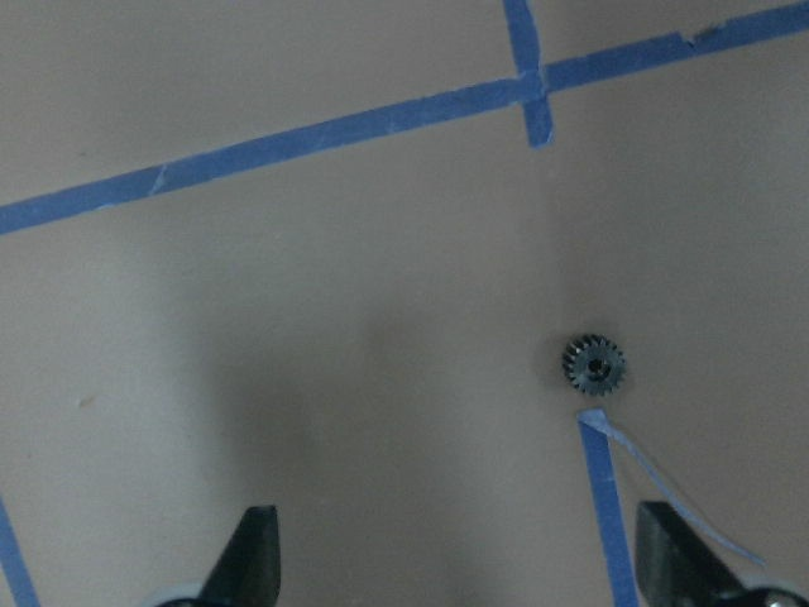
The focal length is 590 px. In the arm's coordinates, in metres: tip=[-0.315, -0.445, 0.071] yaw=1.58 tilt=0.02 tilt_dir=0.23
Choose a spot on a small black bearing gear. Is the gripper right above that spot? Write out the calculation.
Small black bearing gear: pixel (594, 363)
Where the gripper would land: (439, 428)
Offset right in the picture ≈ 0.058 m
Offset up in the picture ≈ 0.025 m
Picture right, in the arm's axes = (cos(yaw), sin(yaw)) = (cos(1.58), sin(1.58)) = (-0.009, 1.000)
Picture up, in the arm's axes = (-sin(yaw), cos(yaw)) = (-1.000, -0.009)
Move = offset right × picture right + offset up × picture up = 0.058 × (-0.009, 1.000) + 0.025 × (-1.000, -0.009) = (-0.026, 0.058) m
Target = tip + move = (-0.315, -0.445) + (-0.026, 0.058) = (-0.341, -0.387) m
Length of the move = √((-0.026)² + 0.058²) = 0.064 m
Lined up (within 0.02 m)? 0.064 ≥ 0.02, so no
